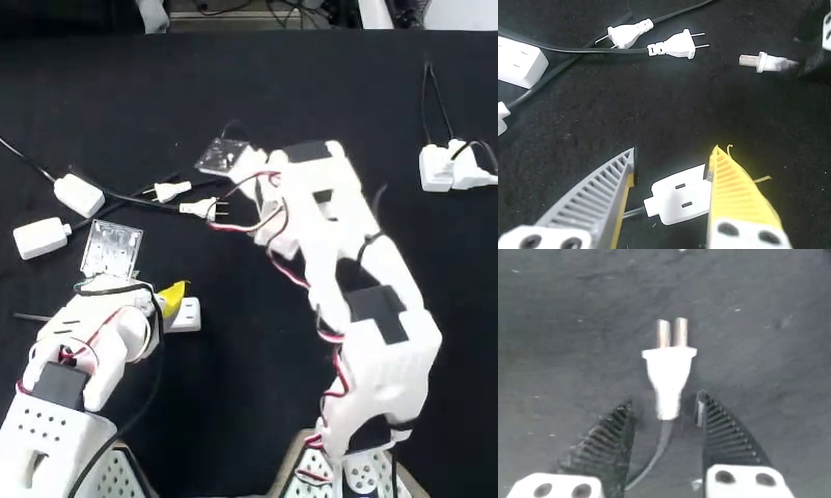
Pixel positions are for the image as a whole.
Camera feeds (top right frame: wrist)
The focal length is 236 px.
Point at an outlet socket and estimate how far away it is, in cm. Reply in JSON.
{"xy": [677, 199], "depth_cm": 14.7}
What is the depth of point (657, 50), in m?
0.196
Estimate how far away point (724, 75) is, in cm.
20.1
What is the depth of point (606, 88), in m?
0.191
